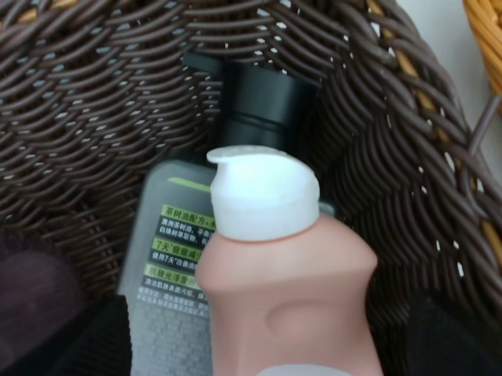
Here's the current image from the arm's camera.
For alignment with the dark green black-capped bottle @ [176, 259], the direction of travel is left.
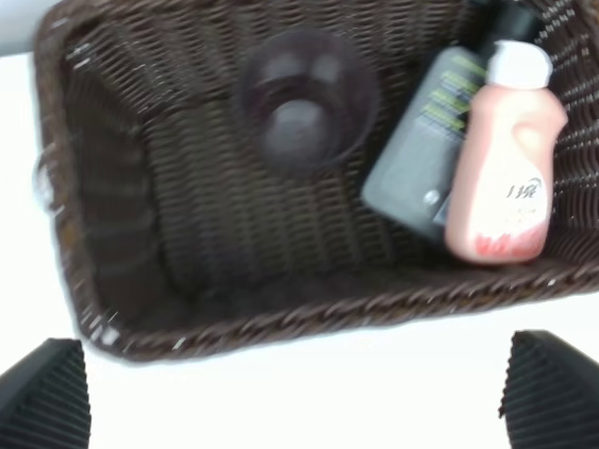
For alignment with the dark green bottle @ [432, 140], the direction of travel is right.
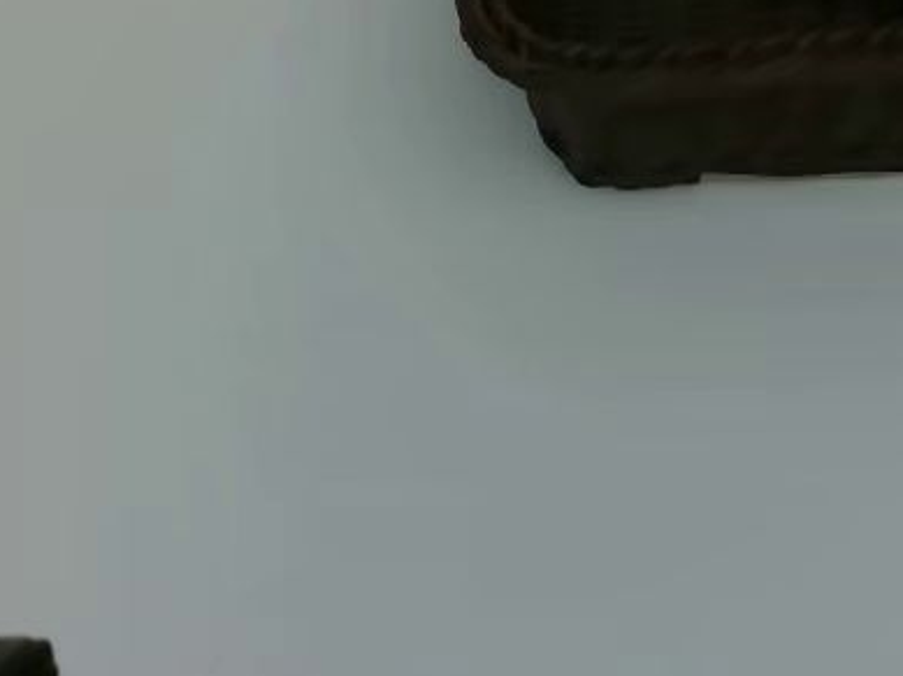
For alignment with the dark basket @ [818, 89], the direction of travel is right.
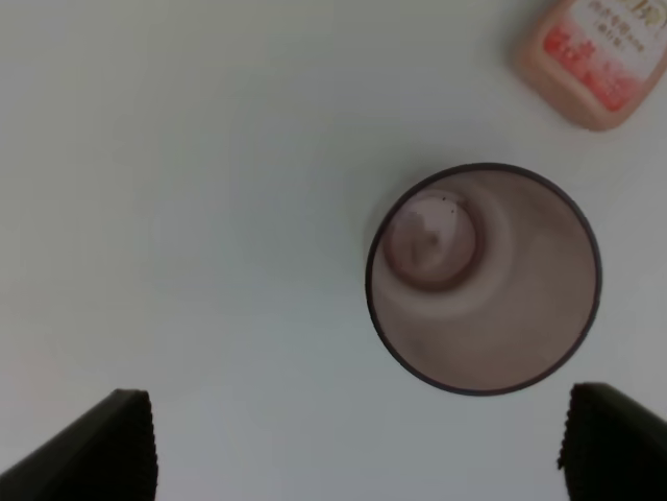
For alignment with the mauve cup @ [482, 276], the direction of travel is right.
